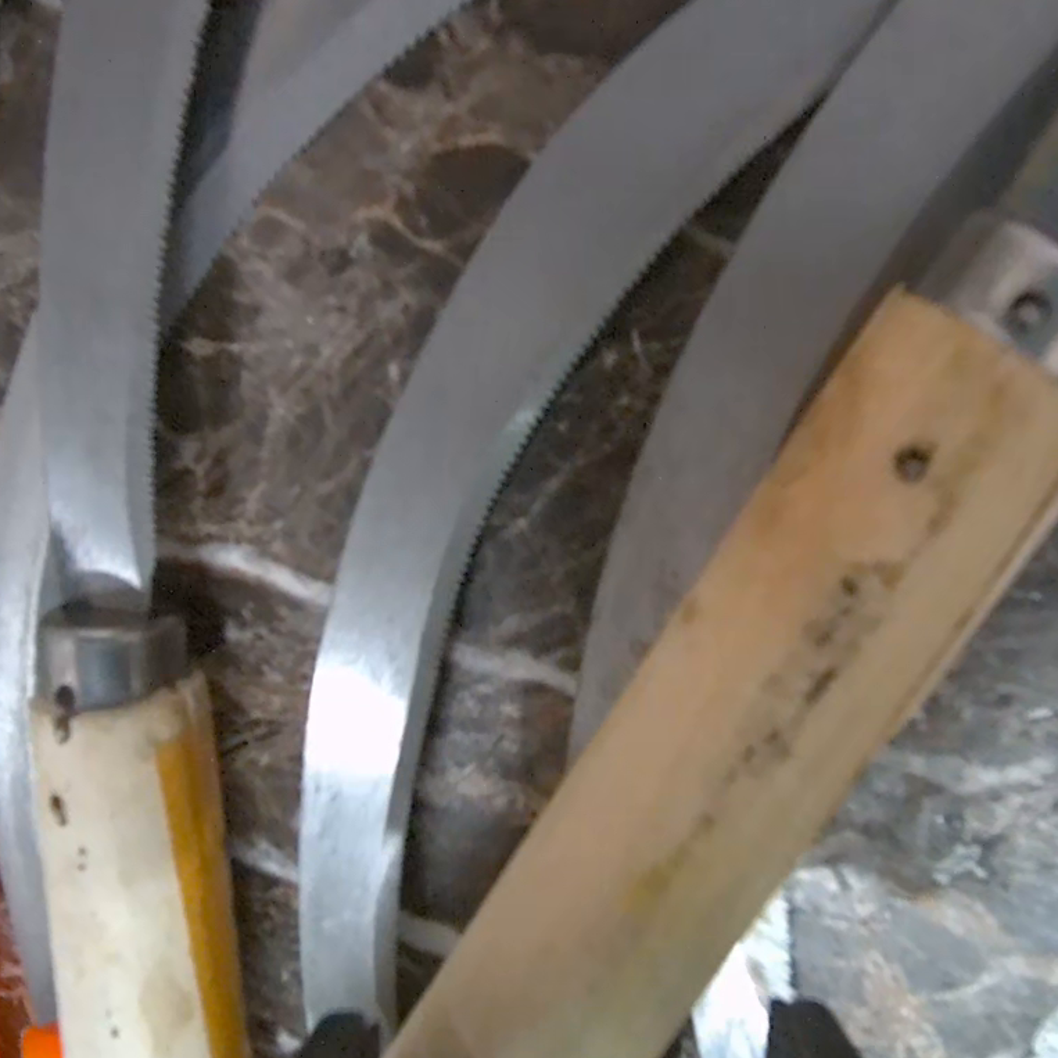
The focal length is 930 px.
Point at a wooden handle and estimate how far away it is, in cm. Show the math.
Pixel: (928, 474)
Edge pixels: (569, 773), (760, 907)
Apparent size = sqrt((760 - 569)^2 + (907 - 773)^2) = 233 px
Actual size: about 2.1 cm
Distance = focal length * actual size / apparent size = 930 * 2.1 / 233 = 8.4 cm
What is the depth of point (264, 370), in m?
0.113
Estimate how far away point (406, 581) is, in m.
0.109
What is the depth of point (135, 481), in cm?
11.1
